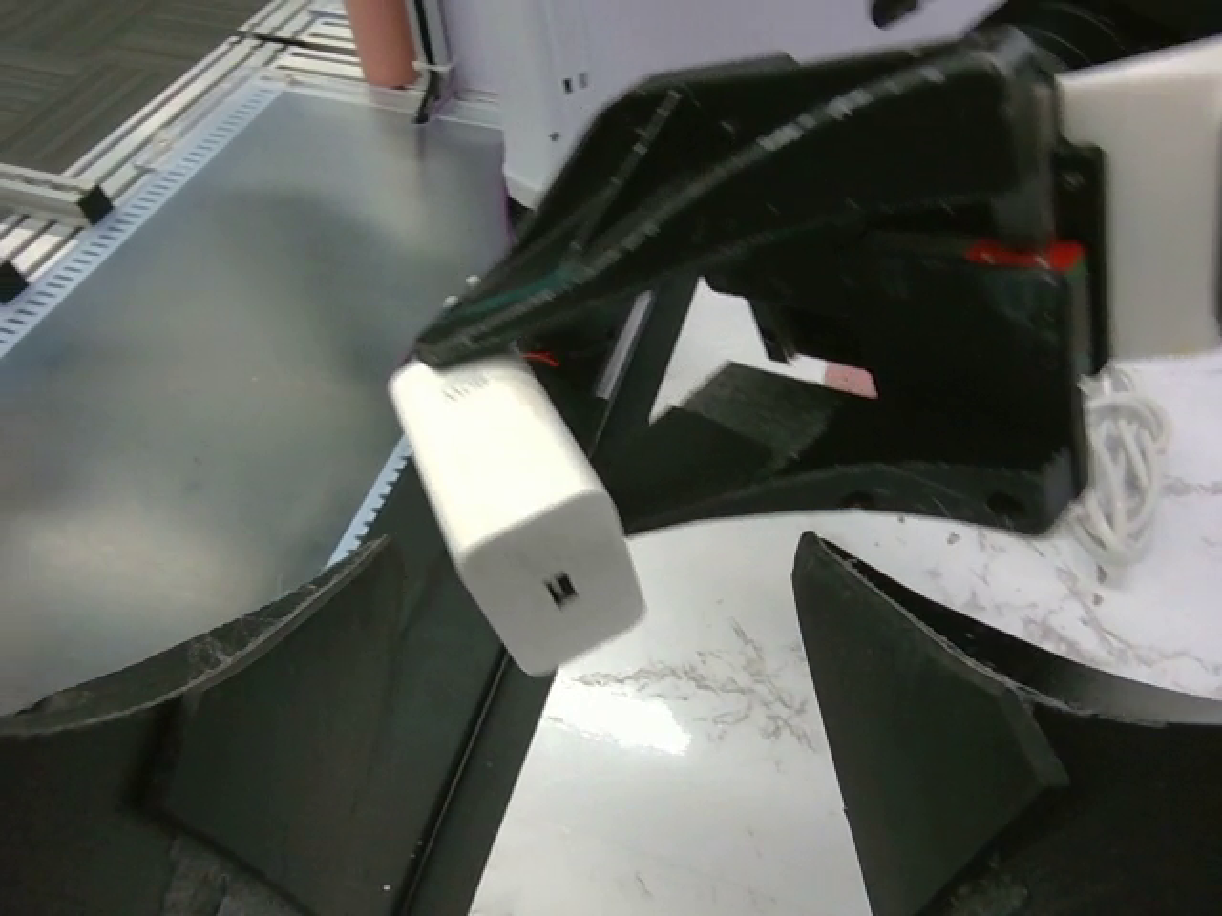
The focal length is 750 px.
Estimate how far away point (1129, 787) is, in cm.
5.5
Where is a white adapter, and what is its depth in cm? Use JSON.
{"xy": [527, 520], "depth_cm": 13.4}
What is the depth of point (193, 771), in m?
0.077
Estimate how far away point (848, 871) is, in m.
0.376
